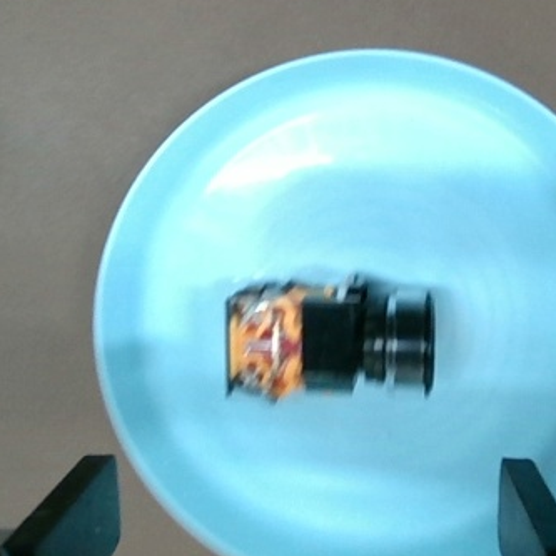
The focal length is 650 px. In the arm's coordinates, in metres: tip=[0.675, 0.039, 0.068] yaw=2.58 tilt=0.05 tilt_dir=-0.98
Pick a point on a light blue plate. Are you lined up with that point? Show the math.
Light blue plate: pixel (404, 167)
Spot straight below the gripper: (329, 411)
Offset right in the image: about 0.028 m
Offset up in the image: about 0.085 m
Image right, in the arm's axes = (cos(yaw), sin(yaw)) = (cos(2.58), sin(2.58)) = (-0.846, 0.533)
Image up, in the arm's axes = (-sin(yaw), cos(yaw)) = (-0.533, -0.846)
Move = offset right * image right + offset up * image up = 0.028 * (-0.846, 0.533) + 0.085 * (-0.533, -0.846) = (-0.069, -0.057) m
Goal = tip + move = (0.675, 0.039) + (-0.069, -0.057) = (0.606, -0.018) m
Distance to move = sqrt((-0.069)^2 + (-0.057)^2) = 0.089 m
Lined up (within 0.02 m)? 0.089 >= 0.02, so no
